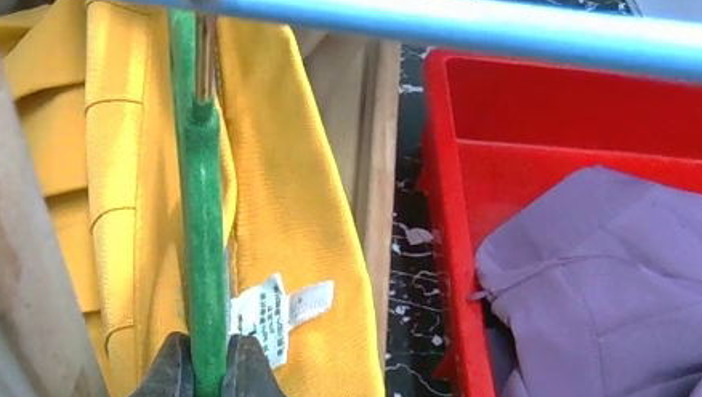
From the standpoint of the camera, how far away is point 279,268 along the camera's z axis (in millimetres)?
179

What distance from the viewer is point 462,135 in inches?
21.43

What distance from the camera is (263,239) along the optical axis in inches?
7.27

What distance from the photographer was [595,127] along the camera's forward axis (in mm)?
551

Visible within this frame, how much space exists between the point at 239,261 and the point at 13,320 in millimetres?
109

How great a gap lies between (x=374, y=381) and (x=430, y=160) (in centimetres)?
31.5

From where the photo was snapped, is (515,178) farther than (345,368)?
Yes

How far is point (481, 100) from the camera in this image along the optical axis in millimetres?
522

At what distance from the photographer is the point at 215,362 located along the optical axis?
0.391 feet

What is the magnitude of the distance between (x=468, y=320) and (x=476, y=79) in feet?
0.663

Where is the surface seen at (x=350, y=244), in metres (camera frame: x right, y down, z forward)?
(-0.001, 0.012, 0.175)

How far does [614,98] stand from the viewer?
0.532 meters

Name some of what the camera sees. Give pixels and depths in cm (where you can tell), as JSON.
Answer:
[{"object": "blue hanger", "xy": [470, 29]}, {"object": "hanger bar", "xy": [202, 231]}, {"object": "red bin", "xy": [598, 135], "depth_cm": 55.7}, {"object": "purple garment", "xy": [694, 359], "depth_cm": 36.5}]

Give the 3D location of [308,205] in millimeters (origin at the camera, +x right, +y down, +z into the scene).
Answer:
(-12, 2, 183)

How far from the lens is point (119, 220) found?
19.7 cm

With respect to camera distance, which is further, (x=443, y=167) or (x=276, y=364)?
(x=443, y=167)

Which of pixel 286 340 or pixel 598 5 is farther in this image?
pixel 598 5

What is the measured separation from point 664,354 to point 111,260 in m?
0.289
